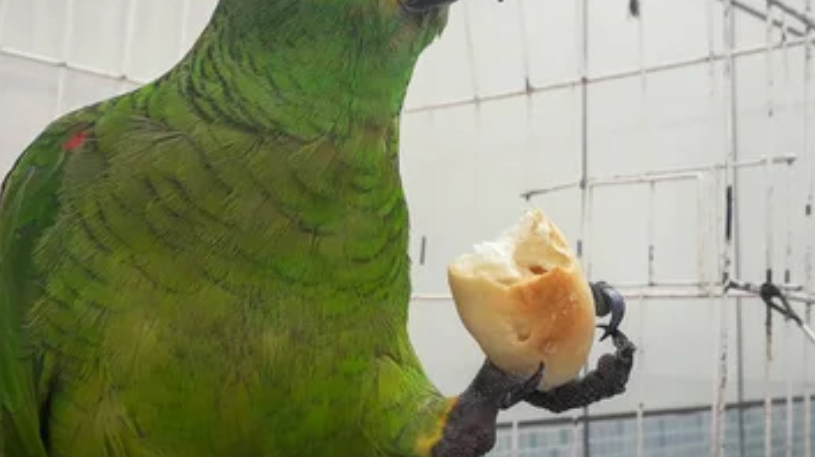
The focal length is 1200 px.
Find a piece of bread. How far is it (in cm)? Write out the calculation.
Position in the image: (527, 301)
Edge pixels: (497, 238), (566, 381)
Apparent size = sqrt((566 - 497)**2 + (381 - 238)**2) = 159 px
Real size ~ 4.4 cm
Distance from the camera = focal length * real size / apparent size = 1200 * 4.4 / 159 = 33.2 cm
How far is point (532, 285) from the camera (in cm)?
32.8
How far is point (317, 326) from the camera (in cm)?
36.7
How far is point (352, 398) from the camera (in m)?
0.376
